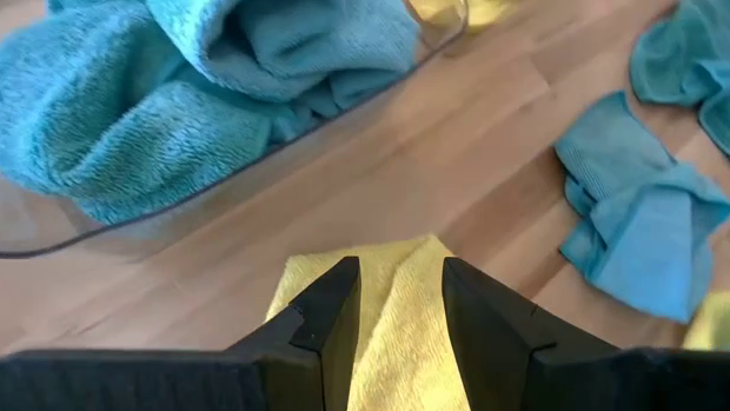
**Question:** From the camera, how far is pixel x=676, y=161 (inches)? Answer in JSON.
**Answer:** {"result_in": 14.5}

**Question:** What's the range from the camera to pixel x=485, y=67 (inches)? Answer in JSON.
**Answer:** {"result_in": 13.7}

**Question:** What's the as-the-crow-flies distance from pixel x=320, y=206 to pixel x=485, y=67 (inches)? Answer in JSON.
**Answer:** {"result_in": 8.1}

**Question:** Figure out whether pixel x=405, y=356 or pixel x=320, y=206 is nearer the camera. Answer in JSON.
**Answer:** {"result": "pixel x=405, y=356"}

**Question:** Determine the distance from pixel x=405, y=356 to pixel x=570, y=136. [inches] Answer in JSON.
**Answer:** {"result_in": 9.9}

